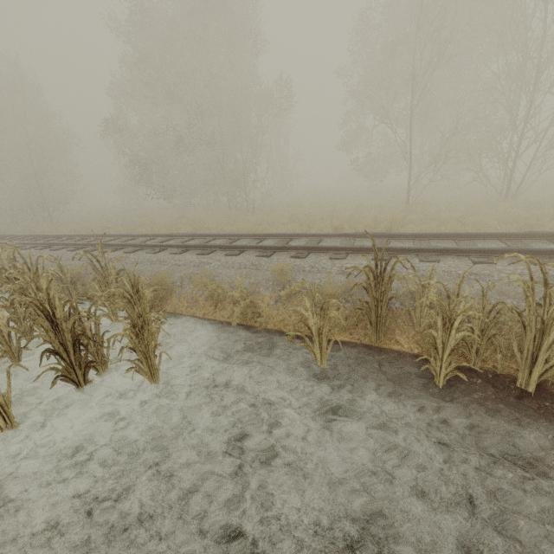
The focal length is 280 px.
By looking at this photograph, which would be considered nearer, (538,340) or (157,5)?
(538,340)

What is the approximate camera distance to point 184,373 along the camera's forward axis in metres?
4.50

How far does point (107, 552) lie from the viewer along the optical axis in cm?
239

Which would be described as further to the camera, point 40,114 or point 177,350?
point 40,114

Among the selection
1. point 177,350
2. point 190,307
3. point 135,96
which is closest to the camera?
point 177,350

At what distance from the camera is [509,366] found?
3.66 m

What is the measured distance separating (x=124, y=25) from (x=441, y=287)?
29.8 metres

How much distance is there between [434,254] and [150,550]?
6.71 m

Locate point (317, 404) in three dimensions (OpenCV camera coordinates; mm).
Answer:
(529, 1679, 3643)

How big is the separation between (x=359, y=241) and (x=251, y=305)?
4.18m

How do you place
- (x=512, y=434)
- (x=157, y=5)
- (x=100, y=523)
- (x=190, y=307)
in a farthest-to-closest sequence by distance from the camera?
(x=157, y=5), (x=190, y=307), (x=512, y=434), (x=100, y=523)

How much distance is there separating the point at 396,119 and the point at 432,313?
14.1m

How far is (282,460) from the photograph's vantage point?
119 inches

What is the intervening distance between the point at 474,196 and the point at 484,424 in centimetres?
1699

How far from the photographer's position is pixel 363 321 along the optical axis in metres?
4.96

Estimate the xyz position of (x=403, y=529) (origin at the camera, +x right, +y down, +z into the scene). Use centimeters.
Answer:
(107, 214, 235)

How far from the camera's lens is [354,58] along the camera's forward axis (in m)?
20.0

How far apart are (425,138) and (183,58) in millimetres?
19180

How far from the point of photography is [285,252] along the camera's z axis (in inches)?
305

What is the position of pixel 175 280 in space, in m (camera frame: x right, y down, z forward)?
(-2.57, 0.08, 6.99)

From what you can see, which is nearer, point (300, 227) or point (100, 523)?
point (100, 523)

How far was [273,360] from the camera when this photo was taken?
4.55 meters

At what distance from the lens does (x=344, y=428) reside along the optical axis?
10.8 feet
